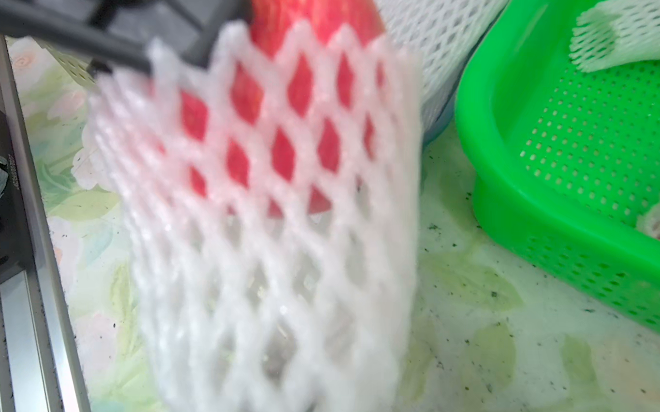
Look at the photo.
Can you tell me which is farther away, the spot at pixel (x=124, y=355) or the spot at pixel (x=53, y=65)?
the spot at pixel (x=53, y=65)
Depth estimate for the spot at pixel (x=480, y=327), please.
0.212 metres
Between the spot at pixel (x=2, y=121) and the spot at pixel (x=592, y=377), which is at greater depth?
the spot at pixel (x=2, y=121)
Calculate the distance from the spot at pixel (x=480, y=327) to the spot at pixel (x=124, y=355).
0.226 metres
From the spot at pixel (x=2, y=121), how far is the spot at pixel (x=592, y=377)?
0.510 metres
Distance from camera: which is greater, the spot at pixel (x=613, y=136) or the spot at pixel (x=7, y=269)?
the spot at pixel (x=613, y=136)
